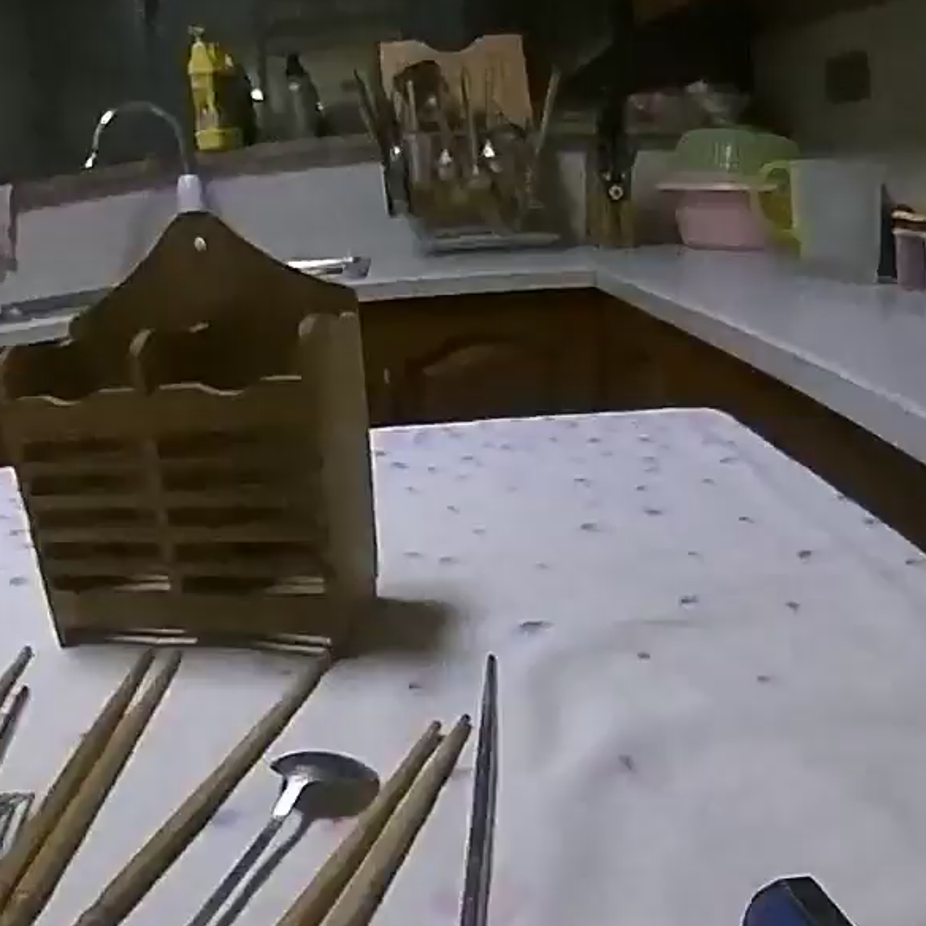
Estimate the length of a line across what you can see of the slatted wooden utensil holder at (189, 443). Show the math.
Physical size ≈ 18.5 cm
Edges: (168, 228), (198, 641)
Size in pixels = sqrt((198 - 168)^2 + (641 - 228)^2) = 414 px
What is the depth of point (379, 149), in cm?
176.0
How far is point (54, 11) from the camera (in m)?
1.836
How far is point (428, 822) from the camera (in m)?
0.288
